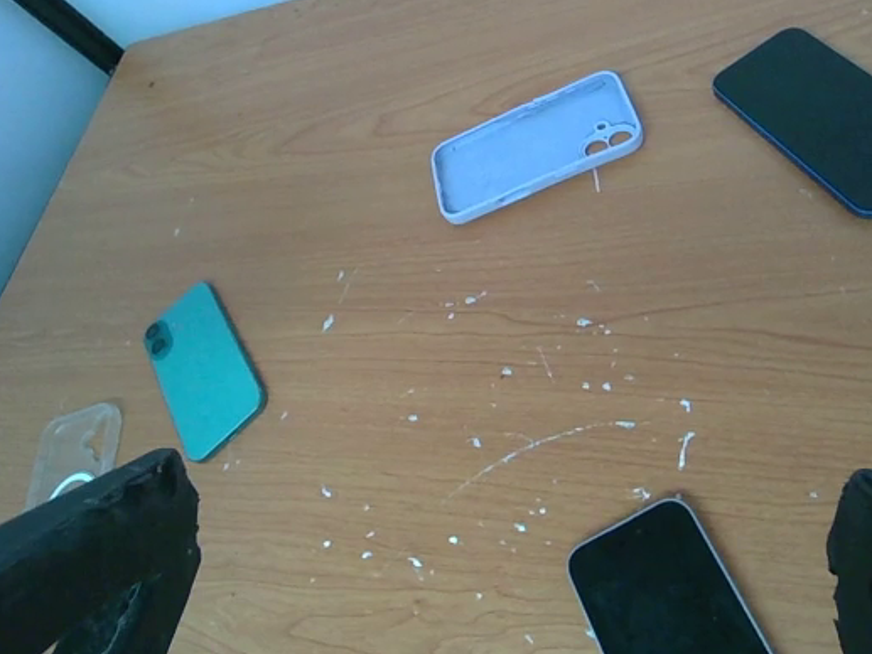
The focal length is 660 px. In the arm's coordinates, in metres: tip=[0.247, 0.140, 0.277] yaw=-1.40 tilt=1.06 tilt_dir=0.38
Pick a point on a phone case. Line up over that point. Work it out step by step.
Phone case: at (581, 127)
Going straight down, the gripper lands at: (723, 601)
Gap right in the picture ~ -0.050 m
Gap up in the picture ~ 0.304 m
Picture right, in the arm's axes = (cos(yaw), sin(yaw)) = (cos(-1.40), sin(-1.40)) = (0.170, -0.985)
Picture up, in the arm's axes = (-sin(yaw), cos(yaw)) = (0.985, 0.170)
Move = gap right * picture right + gap up * picture up = -0.050 * (0.170, -0.985) + 0.304 * (0.985, 0.170) = (0.291, 0.101) m
Target = tip + move = (0.247, 0.140) + (0.291, 0.101) = (0.538, 0.241) m
Length of the move = sqrt(0.291**2 + 0.101**2) = 0.308 m
Lined up already (within 0.02 m)? 0.308 >= 0.02, so no
